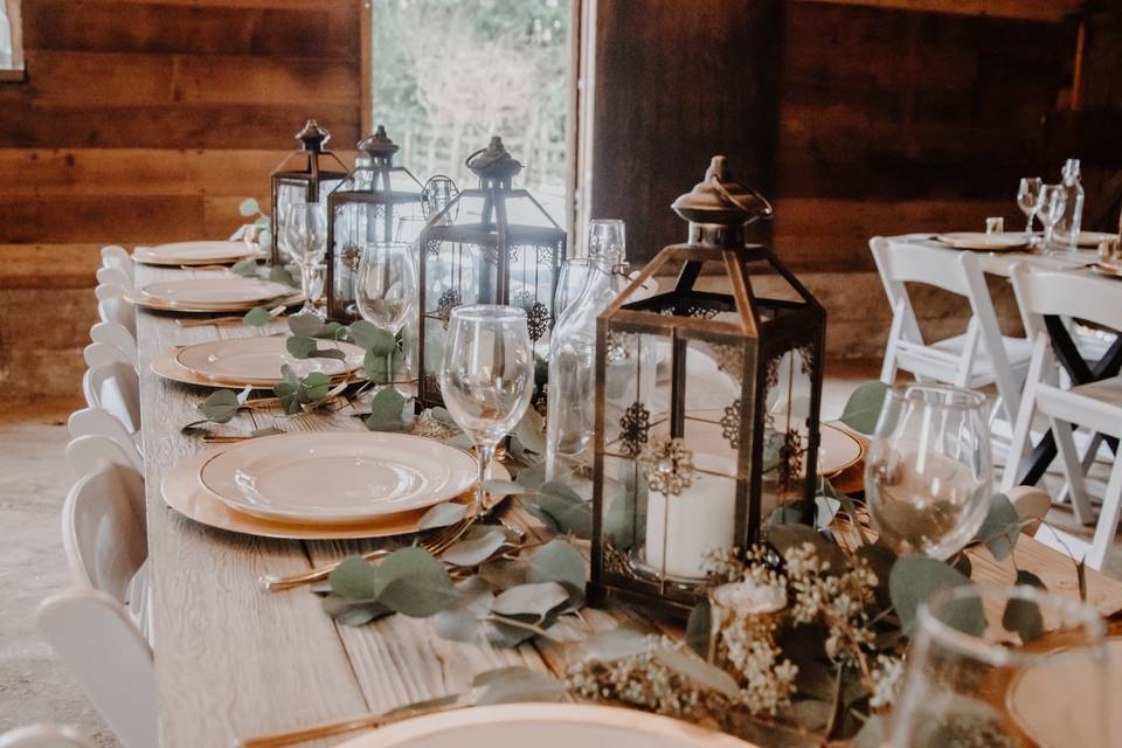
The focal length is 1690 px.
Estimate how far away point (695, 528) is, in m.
1.332
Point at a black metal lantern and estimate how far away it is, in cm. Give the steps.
Position in the image: (701, 406)
Edges: (659, 609), (750, 192)
Size in pixels = √((750 - 659)² + (609 - 192)²) = 427 px
Real size ≈ 34.6 cm
Depth = focal length × real size / size in pixels = 1690 × 34.6 / 427 = 136.9 cm
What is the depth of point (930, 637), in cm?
89.3
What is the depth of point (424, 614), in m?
1.327
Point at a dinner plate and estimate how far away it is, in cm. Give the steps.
Position in the image: (237, 521)
Edges: (160, 493), (497, 500)
Size in pixels = √((497 - 160)² + (500 - 493)²) = 337 px
Real size ≈ 30.3 cm
Depth = focal length × real size / size in pixels = 1690 × 30.3 / 337 = 151.9 cm
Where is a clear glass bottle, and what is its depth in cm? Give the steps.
Position in the image: (581, 361)
Edges: (562, 480), (607, 221)
Size in pixels = √((607 - 562)² + (480 - 221)²) = 263 px
Real size ≈ 25.6 cm
Depth = focal length × real size / size in pixels = 1690 × 25.6 / 263 = 164.5 cm
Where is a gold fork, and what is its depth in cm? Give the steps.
Position in the image: (325, 570)
Edges: (264, 587), (475, 519)
Size in pixels = √((475 - 264)² + (587 - 519)²) = 222 px
Real size ≈ 19.4 cm
Depth = focal length × real size / size in pixels = 1690 × 19.4 / 222 = 147.7 cm
